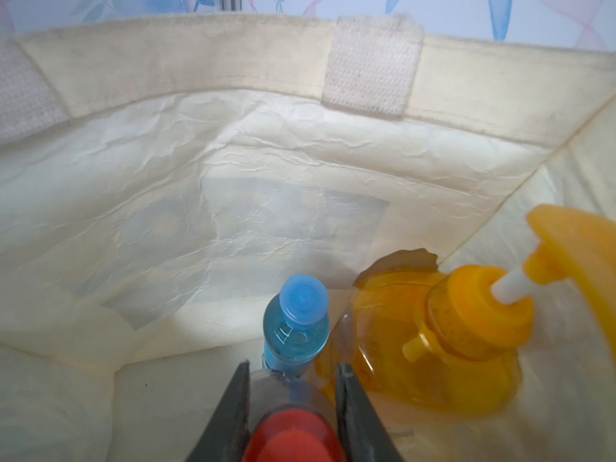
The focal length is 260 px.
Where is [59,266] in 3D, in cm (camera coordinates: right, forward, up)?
(-14.7, 14.9, -1.9)

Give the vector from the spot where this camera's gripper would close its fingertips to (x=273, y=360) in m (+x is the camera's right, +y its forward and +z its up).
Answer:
(-0.026, 0.111, -0.046)

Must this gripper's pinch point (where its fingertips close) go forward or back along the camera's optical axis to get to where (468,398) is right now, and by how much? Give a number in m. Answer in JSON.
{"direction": "forward", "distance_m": 0.032}

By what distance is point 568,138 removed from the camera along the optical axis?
11.4 centimetres

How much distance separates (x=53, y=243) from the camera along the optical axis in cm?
13.6

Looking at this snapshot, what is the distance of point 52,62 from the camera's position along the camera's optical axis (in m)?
0.096

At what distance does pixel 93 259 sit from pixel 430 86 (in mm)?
211

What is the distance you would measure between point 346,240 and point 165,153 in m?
0.145

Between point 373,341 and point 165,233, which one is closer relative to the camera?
point 373,341

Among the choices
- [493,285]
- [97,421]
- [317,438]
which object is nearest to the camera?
[317,438]

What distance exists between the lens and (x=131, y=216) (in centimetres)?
15.5

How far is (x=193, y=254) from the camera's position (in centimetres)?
21.2

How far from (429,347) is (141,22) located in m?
0.183

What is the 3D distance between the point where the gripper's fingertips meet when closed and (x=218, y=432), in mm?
38

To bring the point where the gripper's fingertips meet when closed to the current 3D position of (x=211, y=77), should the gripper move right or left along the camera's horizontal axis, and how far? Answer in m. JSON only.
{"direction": "left", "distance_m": 0.045}

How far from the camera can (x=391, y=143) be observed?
0.440ft

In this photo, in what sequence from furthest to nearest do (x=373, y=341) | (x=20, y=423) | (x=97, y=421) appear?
1. (x=97, y=421)
2. (x=20, y=423)
3. (x=373, y=341)

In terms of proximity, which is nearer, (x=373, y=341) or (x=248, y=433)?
(x=248, y=433)

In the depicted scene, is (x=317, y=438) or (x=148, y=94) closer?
(x=317, y=438)

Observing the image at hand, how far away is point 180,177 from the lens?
0.512 feet

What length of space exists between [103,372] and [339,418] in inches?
10.83

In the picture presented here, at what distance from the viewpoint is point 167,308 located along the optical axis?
24.9 cm

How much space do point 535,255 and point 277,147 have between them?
0.126m

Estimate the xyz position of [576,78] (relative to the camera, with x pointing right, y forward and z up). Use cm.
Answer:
(10.4, 10.4, 5.5)

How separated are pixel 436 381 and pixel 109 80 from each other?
0.197 meters

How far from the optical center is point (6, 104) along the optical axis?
9.5 cm

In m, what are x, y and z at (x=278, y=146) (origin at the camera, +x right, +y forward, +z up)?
(-0.018, 0.152, 0.046)
